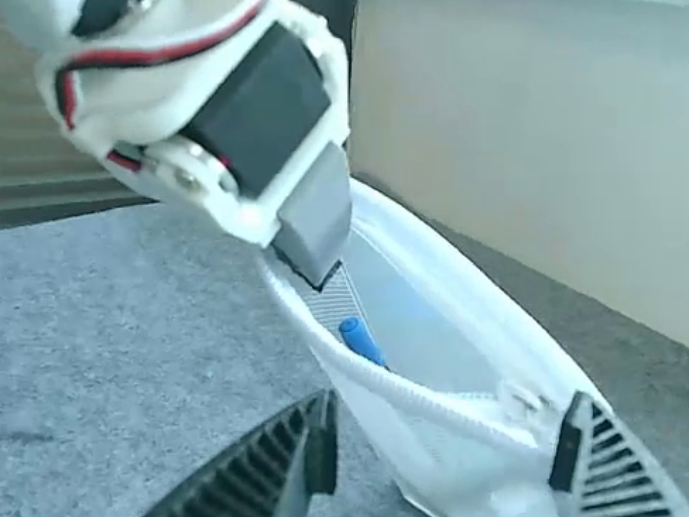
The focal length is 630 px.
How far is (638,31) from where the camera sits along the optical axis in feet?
1.522

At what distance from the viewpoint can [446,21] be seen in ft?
2.034

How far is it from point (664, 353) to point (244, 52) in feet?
1.398

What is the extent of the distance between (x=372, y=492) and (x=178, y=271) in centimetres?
27.0

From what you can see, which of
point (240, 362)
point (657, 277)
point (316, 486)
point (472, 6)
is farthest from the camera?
point (472, 6)

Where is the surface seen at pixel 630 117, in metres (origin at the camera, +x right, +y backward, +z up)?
(0.220, -0.484, 0.108)

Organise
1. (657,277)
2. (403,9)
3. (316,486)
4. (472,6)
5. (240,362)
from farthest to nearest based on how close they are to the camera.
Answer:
(403,9)
(472,6)
(657,277)
(240,362)
(316,486)

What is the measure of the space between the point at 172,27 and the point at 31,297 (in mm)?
386

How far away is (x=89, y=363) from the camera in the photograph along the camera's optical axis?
16.14 inches

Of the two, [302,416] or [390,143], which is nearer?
[302,416]

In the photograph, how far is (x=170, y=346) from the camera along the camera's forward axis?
1.415 feet

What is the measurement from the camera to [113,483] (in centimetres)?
32.4

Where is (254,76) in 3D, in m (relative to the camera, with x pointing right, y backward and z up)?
(-0.020, -0.149, 0.041)

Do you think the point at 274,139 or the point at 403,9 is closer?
the point at 274,139

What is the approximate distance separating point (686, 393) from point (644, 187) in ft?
0.529

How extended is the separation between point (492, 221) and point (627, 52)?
198mm

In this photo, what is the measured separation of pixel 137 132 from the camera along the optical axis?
145 mm

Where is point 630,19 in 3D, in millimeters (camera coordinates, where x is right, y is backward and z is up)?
(211, -467, 176)

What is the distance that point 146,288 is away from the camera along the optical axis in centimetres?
49.5

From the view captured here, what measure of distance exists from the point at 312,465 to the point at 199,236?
48.9 centimetres

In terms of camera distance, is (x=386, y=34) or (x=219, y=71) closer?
(x=219, y=71)

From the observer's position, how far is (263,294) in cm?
50.0

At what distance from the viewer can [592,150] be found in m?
0.516
